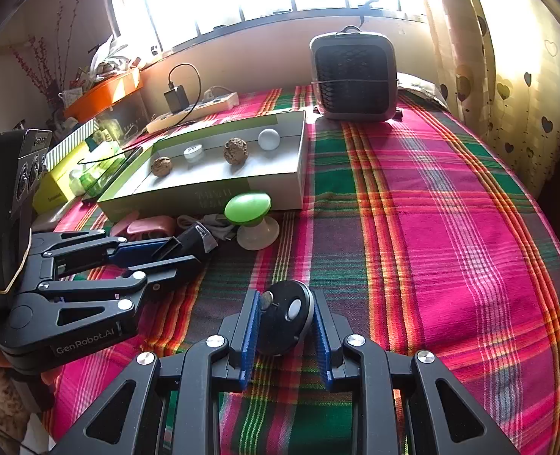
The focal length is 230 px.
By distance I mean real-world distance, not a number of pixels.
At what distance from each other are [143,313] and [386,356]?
0.163 m

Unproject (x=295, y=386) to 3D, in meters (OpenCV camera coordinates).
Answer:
(0.008, 0.080, 0.098)

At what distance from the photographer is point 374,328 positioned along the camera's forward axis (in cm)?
11.2

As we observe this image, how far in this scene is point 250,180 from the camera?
171 millimetres

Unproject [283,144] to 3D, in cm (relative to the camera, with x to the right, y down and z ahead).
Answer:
(0.4, -10.2, 27.4)

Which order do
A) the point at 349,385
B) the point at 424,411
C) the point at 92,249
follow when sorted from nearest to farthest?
1. the point at 424,411
2. the point at 349,385
3. the point at 92,249

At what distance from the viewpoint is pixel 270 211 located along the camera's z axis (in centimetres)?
19.3

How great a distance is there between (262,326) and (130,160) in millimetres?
431

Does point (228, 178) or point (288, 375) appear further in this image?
point (228, 178)

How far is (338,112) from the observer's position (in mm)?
289

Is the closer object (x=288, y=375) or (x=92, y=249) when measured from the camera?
(x=288, y=375)

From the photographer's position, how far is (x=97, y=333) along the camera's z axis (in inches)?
2.82

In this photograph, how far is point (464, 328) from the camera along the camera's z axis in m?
0.093

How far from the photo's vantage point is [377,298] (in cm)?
12.4

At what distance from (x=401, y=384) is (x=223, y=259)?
141 mm

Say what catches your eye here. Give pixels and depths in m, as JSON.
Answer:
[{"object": "white button", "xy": [284, 321], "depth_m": 0.104}]

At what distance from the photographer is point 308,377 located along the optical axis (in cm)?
10.1

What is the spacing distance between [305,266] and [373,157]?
0.149m
